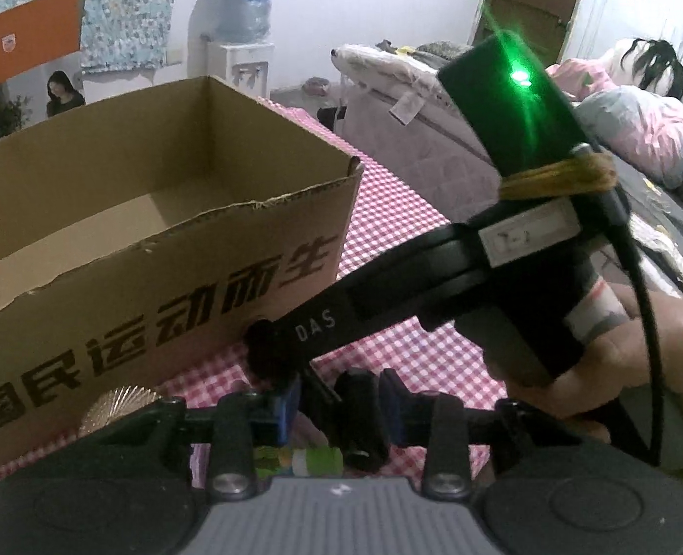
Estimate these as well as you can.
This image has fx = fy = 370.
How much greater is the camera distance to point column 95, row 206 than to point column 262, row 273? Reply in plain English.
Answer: Point column 95, row 206 is 3.8 inches farther back.
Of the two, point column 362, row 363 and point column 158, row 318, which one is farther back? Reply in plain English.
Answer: Farther: point column 362, row 363
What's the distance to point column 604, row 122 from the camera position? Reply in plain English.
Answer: That's 30.7 inches.
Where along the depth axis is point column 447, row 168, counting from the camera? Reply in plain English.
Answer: 25.7 inches or so.
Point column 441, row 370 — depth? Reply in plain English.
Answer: Around 9.7 inches.
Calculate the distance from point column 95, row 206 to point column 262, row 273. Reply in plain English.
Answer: approx 9.1 inches
